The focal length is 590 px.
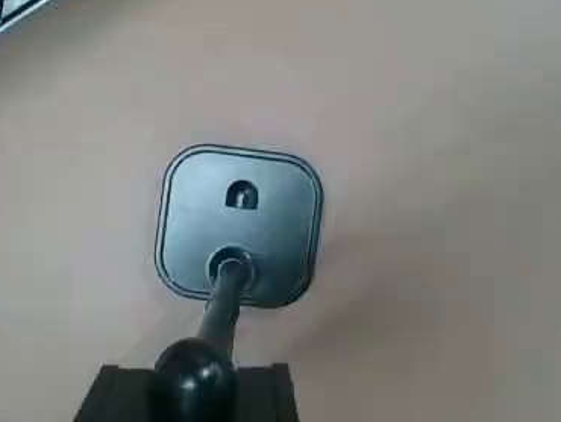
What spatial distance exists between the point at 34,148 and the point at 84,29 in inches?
4.13

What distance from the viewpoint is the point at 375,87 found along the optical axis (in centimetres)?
47.8

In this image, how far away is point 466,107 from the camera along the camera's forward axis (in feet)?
1.579

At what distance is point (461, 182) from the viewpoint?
18.91 inches

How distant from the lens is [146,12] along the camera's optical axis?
0.469 metres

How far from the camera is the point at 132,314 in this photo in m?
0.466

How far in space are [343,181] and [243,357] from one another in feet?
0.531

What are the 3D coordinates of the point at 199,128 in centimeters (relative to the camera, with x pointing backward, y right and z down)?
(-47.0, -6.6, -6.7)

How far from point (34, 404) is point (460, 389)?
343mm

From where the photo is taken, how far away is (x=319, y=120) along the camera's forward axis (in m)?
0.475

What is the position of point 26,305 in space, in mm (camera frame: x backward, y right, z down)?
(-461, -207, 77)

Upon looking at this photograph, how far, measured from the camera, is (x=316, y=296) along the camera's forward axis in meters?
0.473

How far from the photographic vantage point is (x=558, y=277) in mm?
484

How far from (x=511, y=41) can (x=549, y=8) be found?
41 mm

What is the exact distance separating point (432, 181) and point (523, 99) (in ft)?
0.322

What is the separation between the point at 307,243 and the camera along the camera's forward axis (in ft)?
1.497

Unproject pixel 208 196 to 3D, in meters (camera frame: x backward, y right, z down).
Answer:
(-0.453, -0.056, -0.011)

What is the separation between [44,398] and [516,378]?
1.243 feet
